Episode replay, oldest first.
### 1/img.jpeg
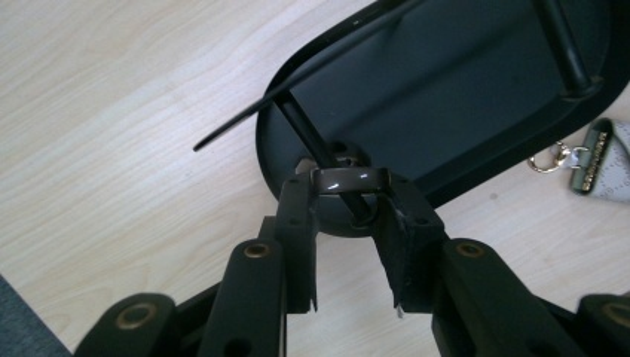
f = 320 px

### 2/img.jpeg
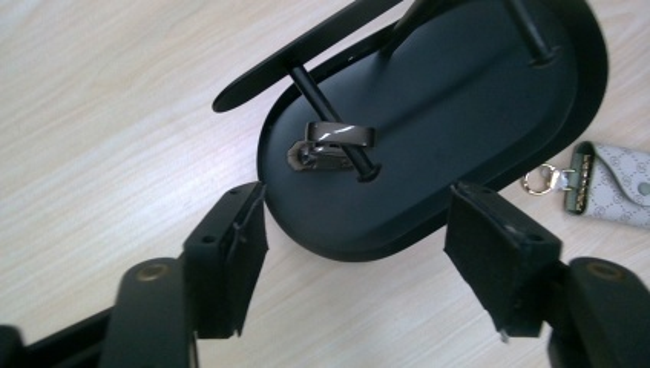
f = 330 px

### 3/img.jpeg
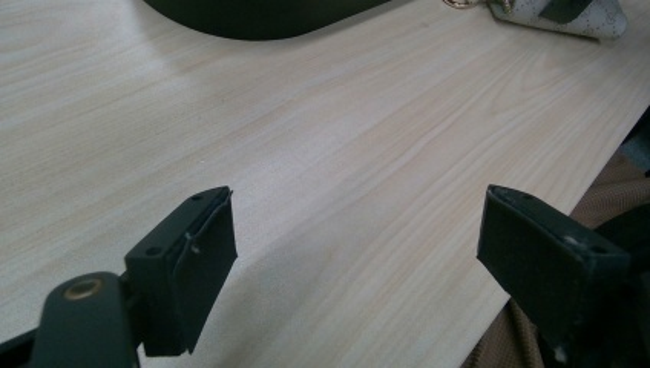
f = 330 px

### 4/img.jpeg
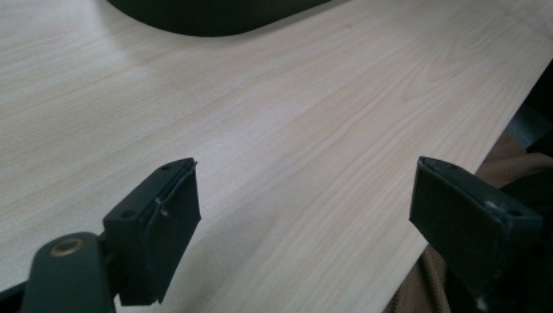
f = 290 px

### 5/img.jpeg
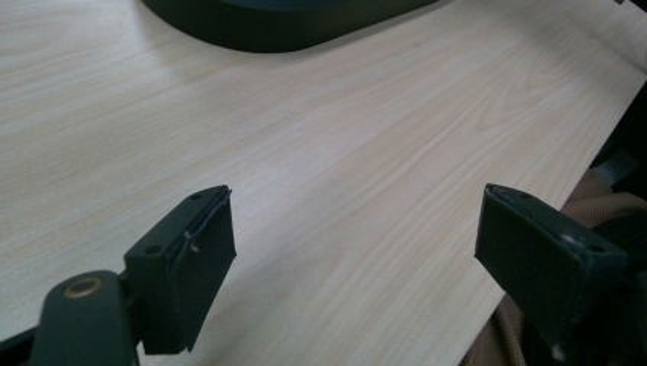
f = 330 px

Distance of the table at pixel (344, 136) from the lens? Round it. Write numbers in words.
nineteen centimetres
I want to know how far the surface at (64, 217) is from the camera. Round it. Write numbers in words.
thirteen centimetres
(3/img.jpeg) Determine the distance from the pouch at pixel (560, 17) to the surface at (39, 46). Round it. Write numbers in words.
thirty-three centimetres
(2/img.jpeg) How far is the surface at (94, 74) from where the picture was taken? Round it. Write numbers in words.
twenty-six centimetres
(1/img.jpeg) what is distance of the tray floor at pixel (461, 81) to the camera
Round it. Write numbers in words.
twenty-five centimetres
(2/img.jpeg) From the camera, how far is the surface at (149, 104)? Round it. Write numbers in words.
twenty-seven centimetres
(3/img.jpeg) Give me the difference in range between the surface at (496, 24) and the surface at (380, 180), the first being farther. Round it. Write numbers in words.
nine centimetres
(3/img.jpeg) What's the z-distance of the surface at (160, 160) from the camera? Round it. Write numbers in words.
fifteen centimetres
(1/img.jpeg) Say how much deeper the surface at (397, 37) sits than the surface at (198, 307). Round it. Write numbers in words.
eighteen centimetres
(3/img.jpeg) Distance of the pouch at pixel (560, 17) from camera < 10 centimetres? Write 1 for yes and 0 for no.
0
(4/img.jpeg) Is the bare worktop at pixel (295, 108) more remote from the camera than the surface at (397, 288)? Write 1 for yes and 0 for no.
1
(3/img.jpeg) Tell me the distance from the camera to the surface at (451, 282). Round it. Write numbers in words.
fifteen centimetres
